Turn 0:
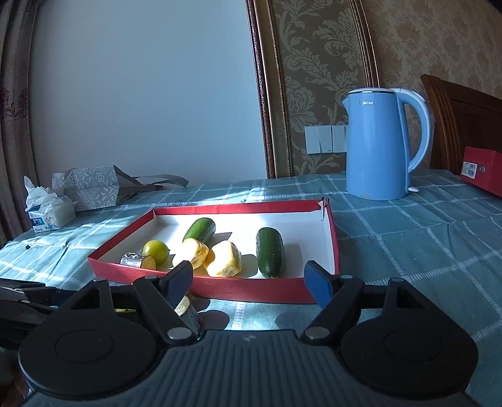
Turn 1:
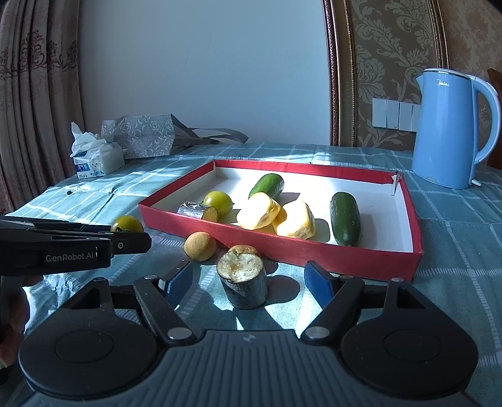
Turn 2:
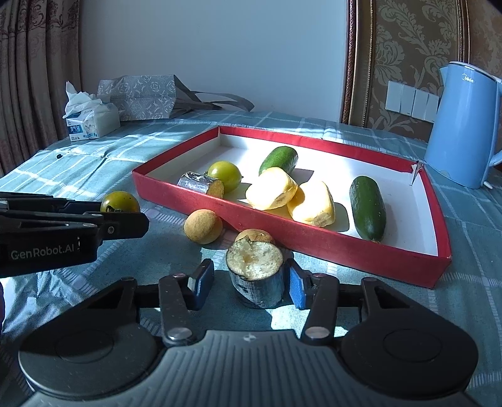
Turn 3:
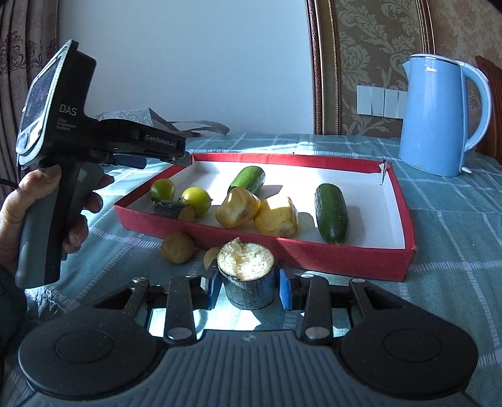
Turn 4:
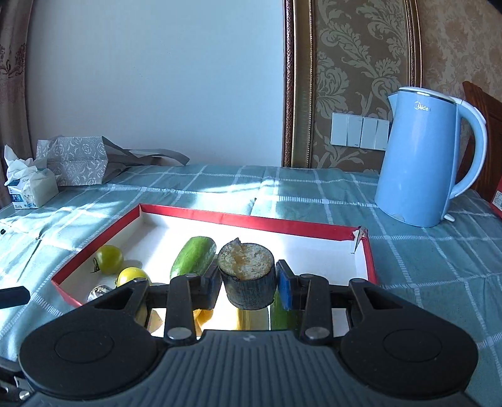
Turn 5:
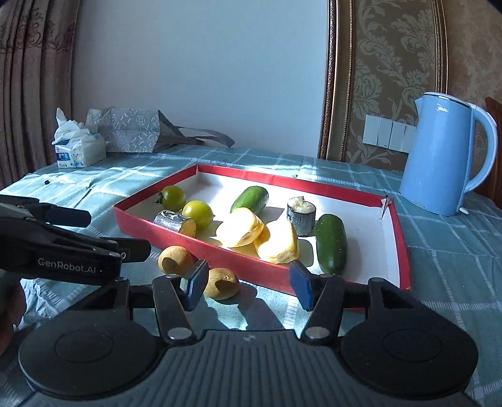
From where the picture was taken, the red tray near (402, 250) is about nineteen centimetres away.
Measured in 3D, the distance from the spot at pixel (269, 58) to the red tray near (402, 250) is sixty-nine centimetres.
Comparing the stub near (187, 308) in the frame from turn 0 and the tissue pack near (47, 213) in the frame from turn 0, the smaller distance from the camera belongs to the stub.
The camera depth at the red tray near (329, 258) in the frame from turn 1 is eighteen centimetres.
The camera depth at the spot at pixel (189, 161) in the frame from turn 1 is fifty-five centimetres.
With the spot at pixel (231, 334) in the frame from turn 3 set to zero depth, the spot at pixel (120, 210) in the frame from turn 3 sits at nineteen centimetres.
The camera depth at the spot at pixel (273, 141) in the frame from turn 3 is fifty-five centimetres.
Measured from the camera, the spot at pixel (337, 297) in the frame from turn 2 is eight centimetres away.
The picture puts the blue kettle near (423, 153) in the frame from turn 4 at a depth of thirty centimetres.
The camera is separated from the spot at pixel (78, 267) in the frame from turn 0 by twenty-nine centimetres.
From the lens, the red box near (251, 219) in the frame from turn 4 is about thirty centimetres away.
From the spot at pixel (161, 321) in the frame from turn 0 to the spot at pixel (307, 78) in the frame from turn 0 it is seventy-six centimetres.
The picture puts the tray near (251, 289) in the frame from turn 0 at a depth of twenty-one centimetres.
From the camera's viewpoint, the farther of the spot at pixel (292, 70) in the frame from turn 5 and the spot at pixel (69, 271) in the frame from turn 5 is the spot at pixel (292, 70) in the frame from turn 5.
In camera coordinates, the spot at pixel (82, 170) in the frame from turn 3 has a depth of fifteen centimetres.
